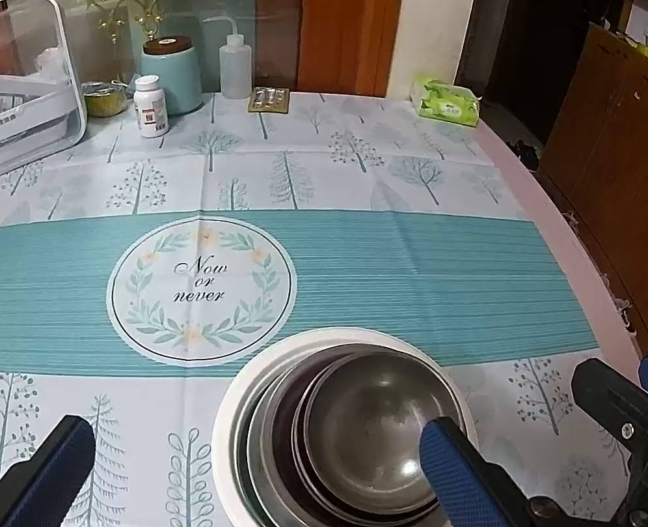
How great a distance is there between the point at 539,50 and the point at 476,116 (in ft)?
8.45

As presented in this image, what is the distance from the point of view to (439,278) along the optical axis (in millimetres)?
466

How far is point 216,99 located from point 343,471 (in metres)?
0.70

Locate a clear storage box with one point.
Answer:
[2, 88]

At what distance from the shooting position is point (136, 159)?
0.56 metres

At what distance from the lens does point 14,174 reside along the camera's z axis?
51.3cm

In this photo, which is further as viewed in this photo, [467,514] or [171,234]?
[171,234]

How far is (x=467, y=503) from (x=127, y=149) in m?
0.65

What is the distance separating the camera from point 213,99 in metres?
0.72

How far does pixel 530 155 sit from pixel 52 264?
2621mm

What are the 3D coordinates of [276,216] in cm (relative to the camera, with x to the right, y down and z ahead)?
(-5.9, -5.9, 49.7)

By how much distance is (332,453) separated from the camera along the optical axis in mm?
232

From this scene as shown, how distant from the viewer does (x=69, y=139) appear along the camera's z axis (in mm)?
563

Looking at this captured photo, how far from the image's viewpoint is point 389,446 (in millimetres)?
245

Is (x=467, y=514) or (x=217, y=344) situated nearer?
(x=467, y=514)

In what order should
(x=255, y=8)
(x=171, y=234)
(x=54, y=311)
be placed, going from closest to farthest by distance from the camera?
(x=54, y=311) → (x=171, y=234) → (x=255, y=8)

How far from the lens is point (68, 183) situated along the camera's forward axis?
505mm

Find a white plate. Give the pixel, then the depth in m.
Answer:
(231, 494), 0.256 m

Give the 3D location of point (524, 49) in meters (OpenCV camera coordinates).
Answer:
(1.687, -1.741, 2.629)
